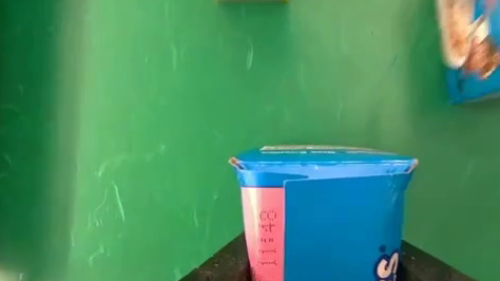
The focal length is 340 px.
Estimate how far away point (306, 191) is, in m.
0.073
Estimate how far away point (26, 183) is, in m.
0.221
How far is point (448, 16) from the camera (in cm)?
16.9
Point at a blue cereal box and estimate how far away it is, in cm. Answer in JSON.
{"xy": [324, 191], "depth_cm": 7.3}
